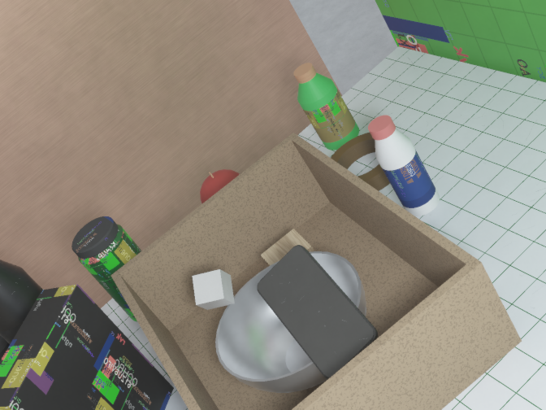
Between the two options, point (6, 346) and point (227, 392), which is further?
point (6, 346)

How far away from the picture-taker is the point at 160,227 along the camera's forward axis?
5.421 feet

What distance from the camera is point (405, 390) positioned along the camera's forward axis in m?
0.804

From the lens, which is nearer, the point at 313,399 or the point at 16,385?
the point at 313,399

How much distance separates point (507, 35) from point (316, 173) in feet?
1.040

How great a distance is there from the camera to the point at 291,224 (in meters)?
1.156

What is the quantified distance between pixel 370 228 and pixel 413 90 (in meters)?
0.310

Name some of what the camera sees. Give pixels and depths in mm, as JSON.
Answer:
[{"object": "bottle", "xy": [403, 167], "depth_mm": 1014}, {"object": "cube", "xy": [213, 290], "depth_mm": 971}, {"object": "phone", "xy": [316, 311], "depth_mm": 872}]

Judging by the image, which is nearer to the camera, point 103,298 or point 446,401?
point 446,401

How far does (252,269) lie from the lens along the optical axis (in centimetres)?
114.5

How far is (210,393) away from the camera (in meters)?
1.011

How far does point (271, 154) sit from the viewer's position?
1.103 m

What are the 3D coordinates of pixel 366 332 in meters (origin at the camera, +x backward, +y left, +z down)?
(-0.836, -0.092, 0.125)

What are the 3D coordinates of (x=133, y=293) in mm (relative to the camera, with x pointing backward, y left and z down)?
(-1062, 174, 110)

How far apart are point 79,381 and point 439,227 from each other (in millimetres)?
457

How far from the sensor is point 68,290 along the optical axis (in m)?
0.944

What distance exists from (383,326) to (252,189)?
0.269 meters

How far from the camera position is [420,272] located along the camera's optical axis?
3.224 feet
